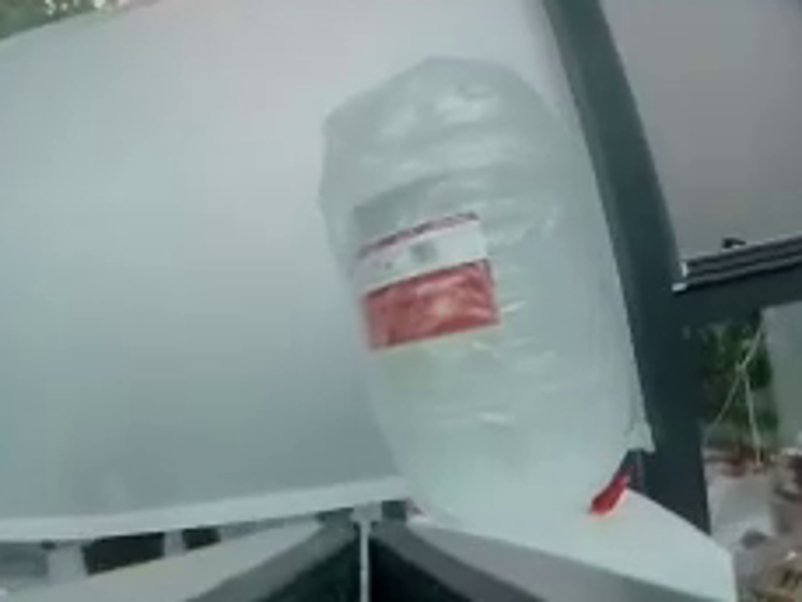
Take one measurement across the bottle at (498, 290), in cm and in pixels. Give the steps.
Actual size ≈ 24.3 cm
Endpoints: (363, 324), (611, 262)
Apparent size = √((611 - 363)² + (324 - 262)²) = 256 px
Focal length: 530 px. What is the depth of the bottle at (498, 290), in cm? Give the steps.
Distance from the camera = focal length × actual size / apparent size = 530 × 24.3 / 256 = 50.3 cm
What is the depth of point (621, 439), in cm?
44.0
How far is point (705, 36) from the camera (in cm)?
116.4
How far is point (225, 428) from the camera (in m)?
1.03
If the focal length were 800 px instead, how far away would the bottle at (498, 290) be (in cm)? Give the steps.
Distance from the camera = focal length × actual size / apparent size = 800 × 24.3 / 256 = 75.9 cm
